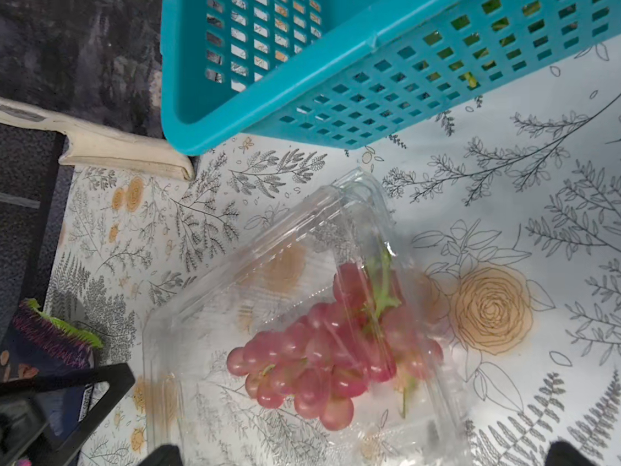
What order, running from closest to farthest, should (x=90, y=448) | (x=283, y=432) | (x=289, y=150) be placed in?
(x=283, y=432) < (x=289, y=150) < (x=90, y=448)

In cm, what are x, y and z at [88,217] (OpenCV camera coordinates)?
(-28.5, -1.6, 52.8)

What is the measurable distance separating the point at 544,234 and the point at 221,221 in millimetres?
251

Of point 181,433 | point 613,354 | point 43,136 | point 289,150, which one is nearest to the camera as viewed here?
point 613,354

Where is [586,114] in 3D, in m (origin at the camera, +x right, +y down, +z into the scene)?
(0.128, -0.051, 0.159)

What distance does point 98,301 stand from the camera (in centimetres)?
46.1

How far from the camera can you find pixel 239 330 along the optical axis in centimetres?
28.9

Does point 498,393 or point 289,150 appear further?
point 289,150

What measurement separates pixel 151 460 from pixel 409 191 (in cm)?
17.3

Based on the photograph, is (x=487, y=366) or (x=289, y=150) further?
(x=289, y=150)

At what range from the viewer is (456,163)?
7.77 inches

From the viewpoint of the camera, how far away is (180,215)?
37.8cm

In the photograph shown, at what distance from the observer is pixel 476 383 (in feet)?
0.553

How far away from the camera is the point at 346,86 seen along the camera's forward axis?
0.537ft

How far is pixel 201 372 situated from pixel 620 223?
0.299 m

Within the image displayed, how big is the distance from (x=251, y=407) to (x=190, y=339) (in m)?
0.093

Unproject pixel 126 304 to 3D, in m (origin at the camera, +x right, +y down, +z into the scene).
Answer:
(-0.189, 0.072, 0.415)

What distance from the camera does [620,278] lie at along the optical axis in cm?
13.8

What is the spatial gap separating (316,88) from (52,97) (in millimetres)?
256

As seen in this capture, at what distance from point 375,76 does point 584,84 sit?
0.332 feet

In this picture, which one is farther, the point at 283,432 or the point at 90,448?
the point at 90,448

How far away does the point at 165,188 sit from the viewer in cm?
40.6

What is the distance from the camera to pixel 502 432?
15.7 centimetres
